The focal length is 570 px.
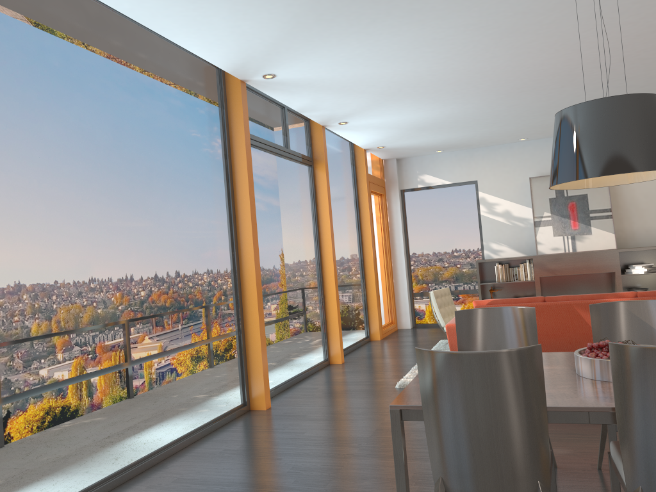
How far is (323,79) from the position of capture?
18.5ft

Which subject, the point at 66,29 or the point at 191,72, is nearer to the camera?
the point at 66,29

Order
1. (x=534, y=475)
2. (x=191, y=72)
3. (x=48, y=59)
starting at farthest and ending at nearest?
(x=191, y=72), (x=48, y=59), (x=534, y=475)

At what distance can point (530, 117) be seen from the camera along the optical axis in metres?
8.07

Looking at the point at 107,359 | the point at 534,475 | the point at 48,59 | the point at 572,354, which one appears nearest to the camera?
the point at 534,475

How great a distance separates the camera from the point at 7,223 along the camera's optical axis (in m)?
3.12

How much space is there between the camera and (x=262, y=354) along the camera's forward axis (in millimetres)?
5371

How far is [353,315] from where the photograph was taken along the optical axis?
8698mm

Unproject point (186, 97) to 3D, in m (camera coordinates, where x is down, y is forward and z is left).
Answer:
(-1.24, 4.90, 1.22)

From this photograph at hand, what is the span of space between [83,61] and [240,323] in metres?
2.66

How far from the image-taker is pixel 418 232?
34.7 feet

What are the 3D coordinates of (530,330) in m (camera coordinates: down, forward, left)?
(0.53, 3.40, -1.21)

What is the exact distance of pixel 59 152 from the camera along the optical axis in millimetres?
3514

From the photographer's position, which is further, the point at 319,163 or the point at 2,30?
the point at 319,163

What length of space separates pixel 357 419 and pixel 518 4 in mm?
3520

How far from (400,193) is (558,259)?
3.02 m

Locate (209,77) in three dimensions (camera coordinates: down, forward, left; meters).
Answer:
(-1.53, 5.30, 1.10)

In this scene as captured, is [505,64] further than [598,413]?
Yes

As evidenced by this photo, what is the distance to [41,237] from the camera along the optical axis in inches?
131

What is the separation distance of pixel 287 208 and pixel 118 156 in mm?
2877

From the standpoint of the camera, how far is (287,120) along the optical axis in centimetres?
686

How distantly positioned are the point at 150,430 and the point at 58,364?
100 cm

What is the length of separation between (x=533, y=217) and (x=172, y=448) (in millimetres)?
7308
